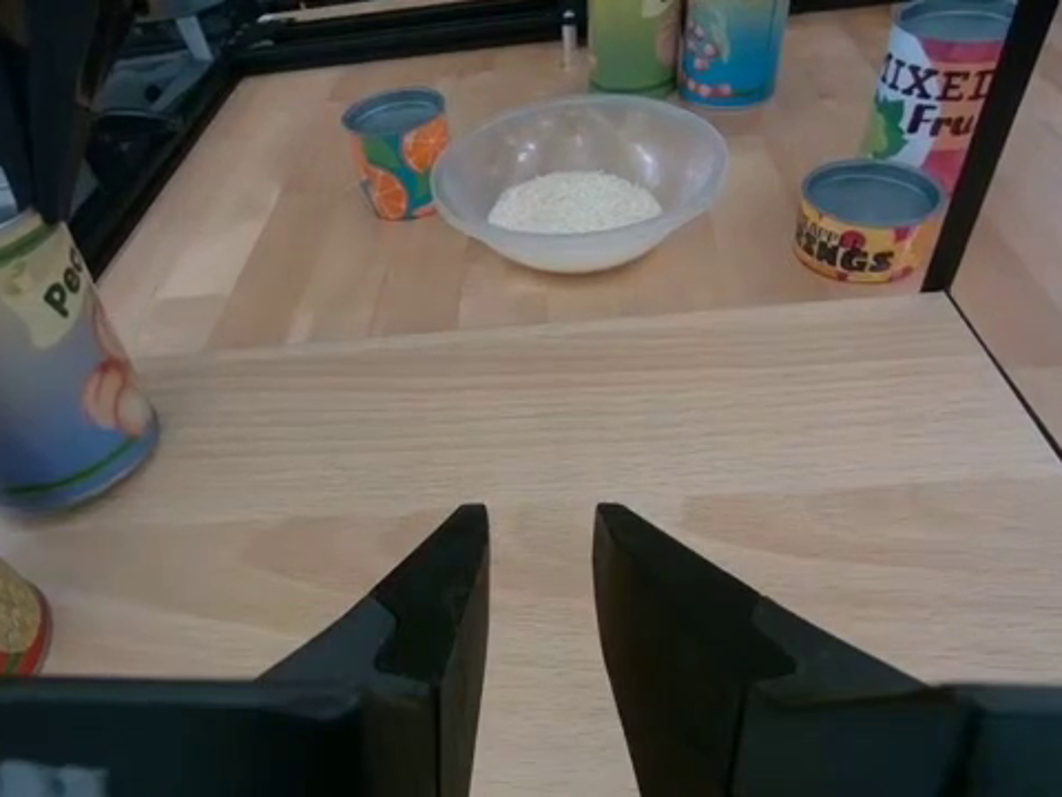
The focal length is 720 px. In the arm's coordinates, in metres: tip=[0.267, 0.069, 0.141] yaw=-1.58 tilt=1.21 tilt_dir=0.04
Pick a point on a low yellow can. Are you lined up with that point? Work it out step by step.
Low yellow can: at (870, 200)
Going straight down, the gripper lands at: (568, 789)
Gap right in the image ~ 0.178 m
Gap up in the image ~ 0.264 m
Image right, in the arm's axes = (cos(yaw), sin(yaw)) = (cos(-1.58), sin(-1.58)) = (-0.009, -1.000)
Image up, in the arm's axes = (-sin(yaw), cos(yaw)) = (1.000, -0.009)
Move = gap right * image right + gap up * image up = 0.178 * (-0.009, -1.000) + 0.264 * (1.000, -0.009) = (0.262, -0.180) m
New position = tip + move = (0.267, 0.069) + (0.262, -0.180) = (0.529, -0.111) m
Distance to move = sqrt(0.262**2 + (-0.180)**2) = 0.318 m
Lined up (within 0.02 m)? 0.318 >= 0.02, so no
